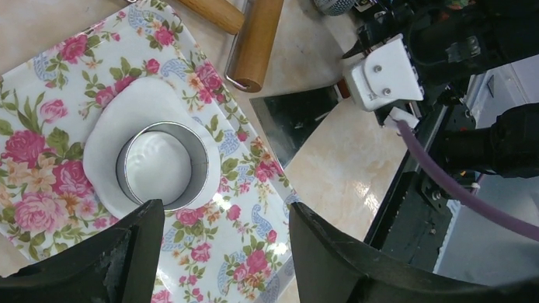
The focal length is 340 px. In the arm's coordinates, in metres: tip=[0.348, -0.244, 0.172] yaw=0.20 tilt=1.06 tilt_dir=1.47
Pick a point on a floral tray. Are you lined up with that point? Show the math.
Floral tray: pixel (4, 138)
Spot straight below the gripper: (138, 210)
Gap right in the picture ≈ -0.100 m
Gap up in the picture ≈ 0.051 m
Picture right, in the arm's axes = (cos(yaw), sin(yaw)) = (cos(0.20), sin(0.20)) = (0.980, 0.199)
Picture up, in the arm's axes = (-sin(yaw), cos(yaw)) = (-0.199, 0.980)
Move = gap right * picture right + gap up * picture up = -0.100 * (0.980, 0.199) + 0.051 * (-0.199, 0.980) = (-0.108, 0.030) m
New position = tip + move = (0.348, -0.244) + (-0.108, 0.030) = (0.240, -0.214) m
Length of the move = sqrt((-0.108)^2 + 0.030^2) = 0.112 m
Lined up (within 0.02 m)? 0.112 >= 0.02, so no
